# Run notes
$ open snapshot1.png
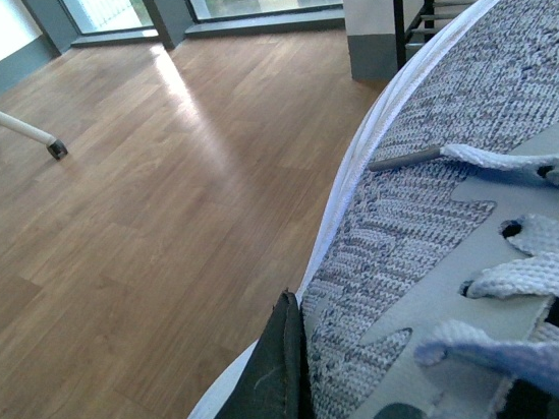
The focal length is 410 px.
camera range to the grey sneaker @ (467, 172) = 8.4 cm
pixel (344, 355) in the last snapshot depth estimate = 7.2 cm
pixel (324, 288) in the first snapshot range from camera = 8.6 cm
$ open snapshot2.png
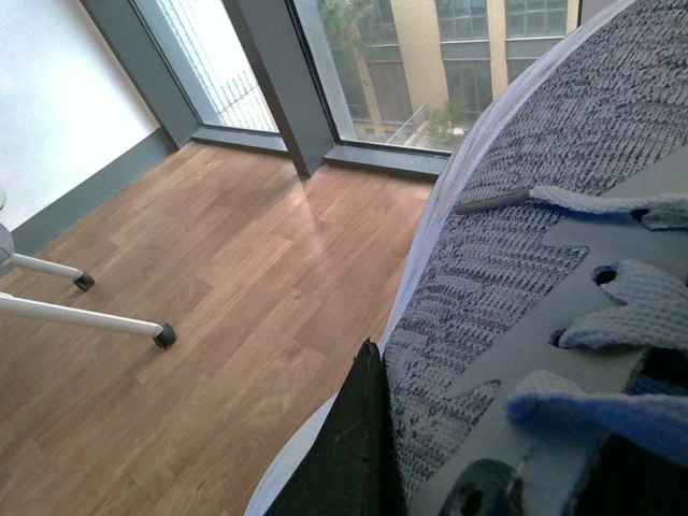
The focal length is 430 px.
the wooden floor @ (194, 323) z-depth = 109.4 cm
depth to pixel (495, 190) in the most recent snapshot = 9.9 cm
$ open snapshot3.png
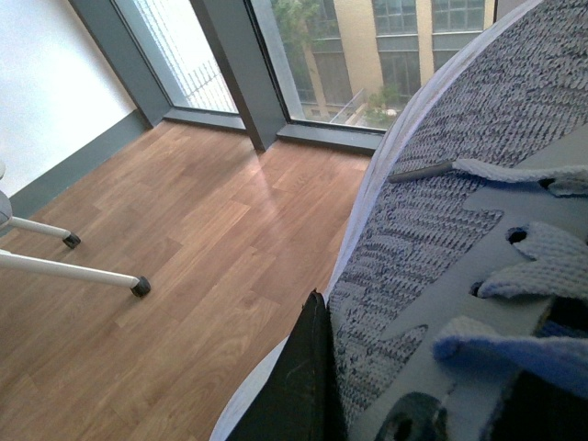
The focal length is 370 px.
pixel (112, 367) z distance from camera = 90.2 cm
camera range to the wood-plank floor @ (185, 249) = 115.6 cm
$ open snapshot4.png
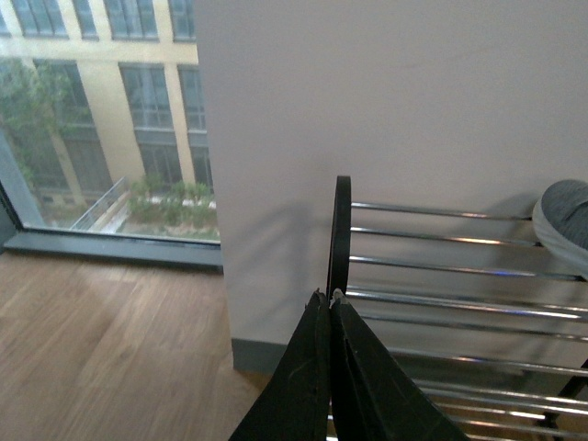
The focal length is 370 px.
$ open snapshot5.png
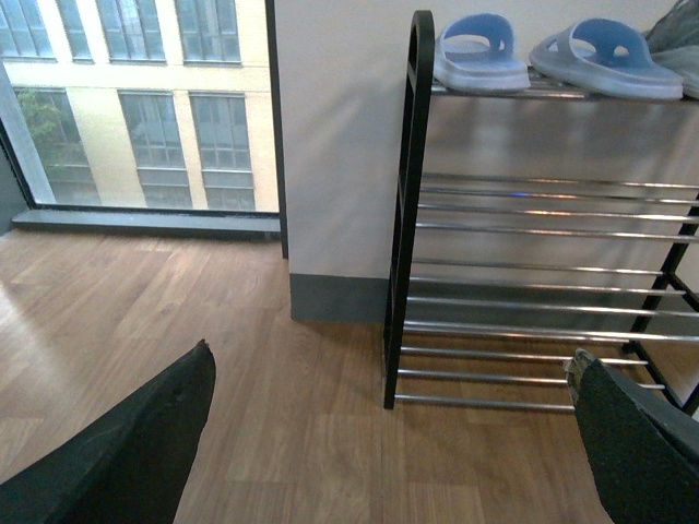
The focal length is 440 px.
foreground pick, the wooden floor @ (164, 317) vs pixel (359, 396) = Pixel (359, 396)
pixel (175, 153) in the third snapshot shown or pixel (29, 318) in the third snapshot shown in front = Pixel (29, 318) in the third snapshot shown
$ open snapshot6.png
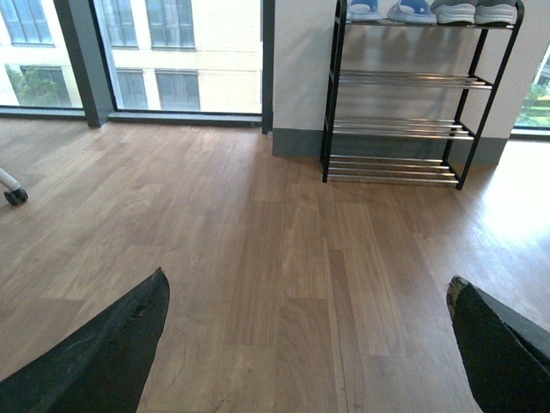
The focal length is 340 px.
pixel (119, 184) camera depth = 119.7 cm
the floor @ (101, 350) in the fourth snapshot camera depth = 88.0 cm
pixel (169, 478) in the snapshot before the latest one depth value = 7.8 cm
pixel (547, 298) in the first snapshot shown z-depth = 6.2 cm
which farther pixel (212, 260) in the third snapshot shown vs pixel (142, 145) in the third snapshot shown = Pixel (142, 145) in the third snapshot shown
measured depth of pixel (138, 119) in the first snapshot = 129.4 cm
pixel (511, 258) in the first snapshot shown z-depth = 6.8 cm
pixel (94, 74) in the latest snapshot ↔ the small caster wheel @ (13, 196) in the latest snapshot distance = 89.1 cm
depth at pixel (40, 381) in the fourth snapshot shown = 81.1 cm
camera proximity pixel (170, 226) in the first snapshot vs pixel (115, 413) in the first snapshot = Pixel (115, 413) in the first snapshot
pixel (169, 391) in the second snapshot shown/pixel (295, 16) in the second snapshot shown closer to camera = Pixel (169, 391) in the second snapshot shown
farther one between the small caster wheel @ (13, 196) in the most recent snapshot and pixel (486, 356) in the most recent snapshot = The small caster wheel @ (13, 196) in the most recent snapshot
